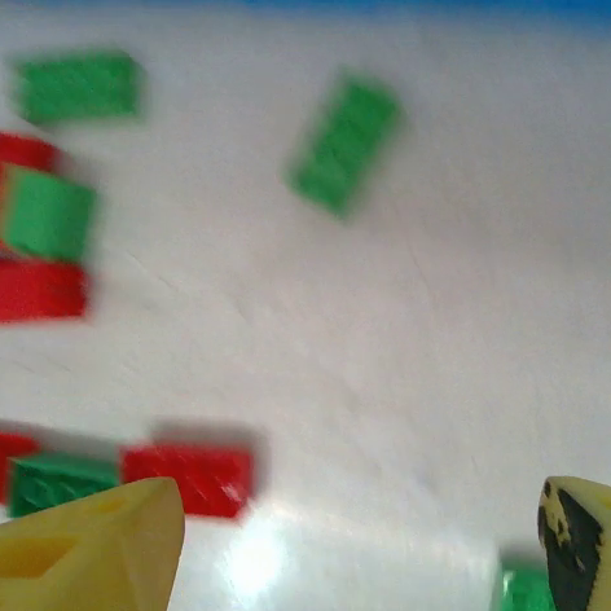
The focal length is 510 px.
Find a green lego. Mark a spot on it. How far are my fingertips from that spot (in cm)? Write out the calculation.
Where the fingertips would meet: pixel (359, 504), depth ~ 9.3 cm
Green lego: pixel (344, 143), depth ~ 24.8 cm
Ahead = object depth - fingertip depth = 24.8 - 9.3 = 15.5 cm
Right of the fingertips ~ -0.5 cm
Down from the fingertips ~ -11.8 cm
Distance = sqrt(ahead**2 + right**2 + down**2) = sqrt(15.5**2 + (-0.5)**2 + (-11.8)**2) = 19.5 cm
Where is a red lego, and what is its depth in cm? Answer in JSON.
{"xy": [196, 473], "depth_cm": 25.5}
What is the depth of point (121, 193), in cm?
28.4
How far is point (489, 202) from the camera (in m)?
0.256
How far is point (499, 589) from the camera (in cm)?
24.4
